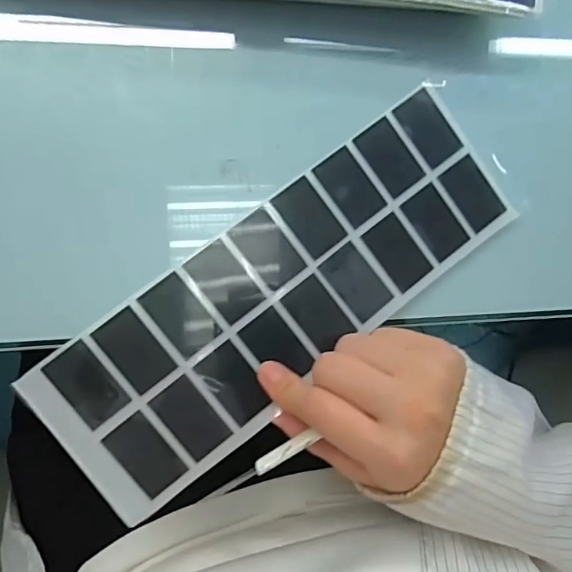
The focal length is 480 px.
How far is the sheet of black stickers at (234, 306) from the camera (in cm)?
25.9
